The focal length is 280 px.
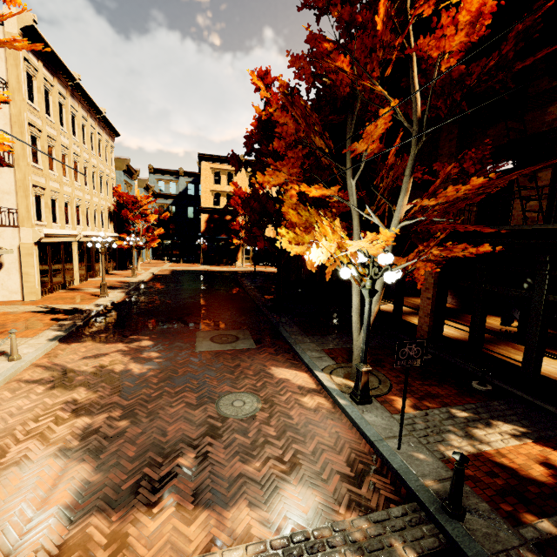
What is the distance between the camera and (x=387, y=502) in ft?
13.3

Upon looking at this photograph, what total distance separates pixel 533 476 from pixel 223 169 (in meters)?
40.9

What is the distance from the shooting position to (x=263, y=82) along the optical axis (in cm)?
1170

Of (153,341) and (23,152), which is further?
(23,152)

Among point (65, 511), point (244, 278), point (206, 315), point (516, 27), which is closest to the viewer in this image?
point (65, 511)

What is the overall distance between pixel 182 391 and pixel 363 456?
4293 millimetres

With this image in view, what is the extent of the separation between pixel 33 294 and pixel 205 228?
26.3 metres

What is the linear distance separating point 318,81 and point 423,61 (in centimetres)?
367

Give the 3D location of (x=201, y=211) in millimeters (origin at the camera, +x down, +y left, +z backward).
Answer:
(-9831, 11374, -41125)

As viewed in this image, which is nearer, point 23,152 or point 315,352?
point 315,352

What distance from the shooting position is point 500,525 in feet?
12.0

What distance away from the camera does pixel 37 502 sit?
3.84m

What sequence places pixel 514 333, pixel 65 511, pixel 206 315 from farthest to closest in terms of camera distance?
pixel 206 315 > pixel 514 333 > pixel 65 511

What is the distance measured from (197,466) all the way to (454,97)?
919cm

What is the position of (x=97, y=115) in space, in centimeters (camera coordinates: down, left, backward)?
(-1319, 1460, -2252)

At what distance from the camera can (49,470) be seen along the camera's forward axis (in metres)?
4.38

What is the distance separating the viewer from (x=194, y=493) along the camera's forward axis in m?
4.08

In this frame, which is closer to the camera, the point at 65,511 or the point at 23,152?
the point at 65,511

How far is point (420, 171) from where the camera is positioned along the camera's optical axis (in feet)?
24.2

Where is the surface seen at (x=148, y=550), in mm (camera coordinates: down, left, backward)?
(3241, 1550, -3318)

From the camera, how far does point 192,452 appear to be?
16.0 ft

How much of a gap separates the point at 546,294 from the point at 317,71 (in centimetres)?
757

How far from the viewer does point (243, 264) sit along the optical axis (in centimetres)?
3756
